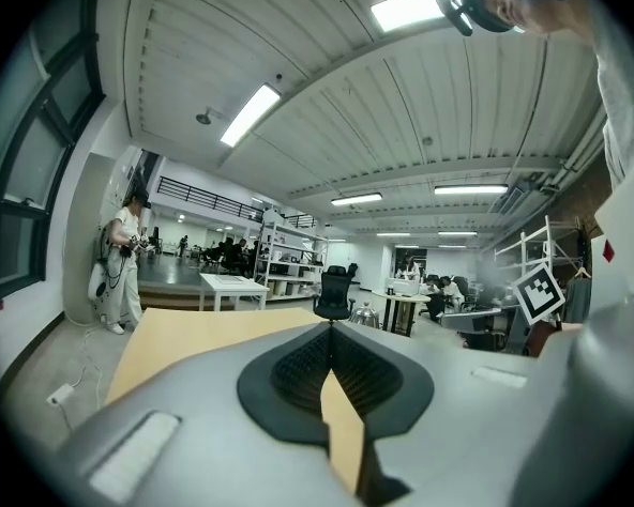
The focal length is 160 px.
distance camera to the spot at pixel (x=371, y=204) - 401.2 centimetres
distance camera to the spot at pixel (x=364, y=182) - 270.9 centimetres
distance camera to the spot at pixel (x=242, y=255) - 419.5 centimetres
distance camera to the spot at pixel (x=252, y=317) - 86.8 centimetres
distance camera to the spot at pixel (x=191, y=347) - 45.7 centimetres
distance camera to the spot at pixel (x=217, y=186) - 438.6 centimetres
